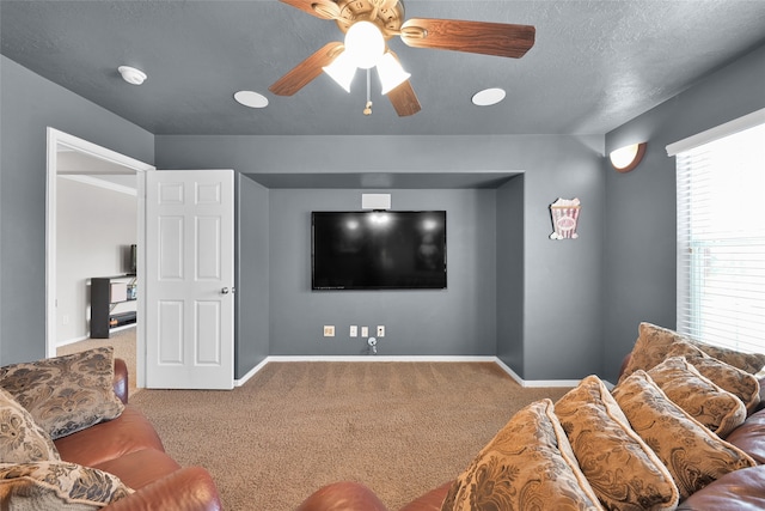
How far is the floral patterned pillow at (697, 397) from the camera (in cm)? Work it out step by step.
Opposite edges: (658, 365), (740, 425)
Real size ~ 33.0 cm
Apparent size = sqrt((740 - 658)**2 + (425 - 365)**2) = 102 px
Focal length ~ 320 px
Distance = focal length * real size / apparent size = 320 * 33.0 / 102 = 103.5 cm
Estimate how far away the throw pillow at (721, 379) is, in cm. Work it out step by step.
Opposite edges: (673, 342), (761, 402)
Real size ~ 39.2 cm
Apparent size = sqrt((761 - 673)**2 + (402 - 342)**2) = 107 px
Distance = focal length * real size / apparent size = 320 * 39.2 / 107 = 117.2 cm
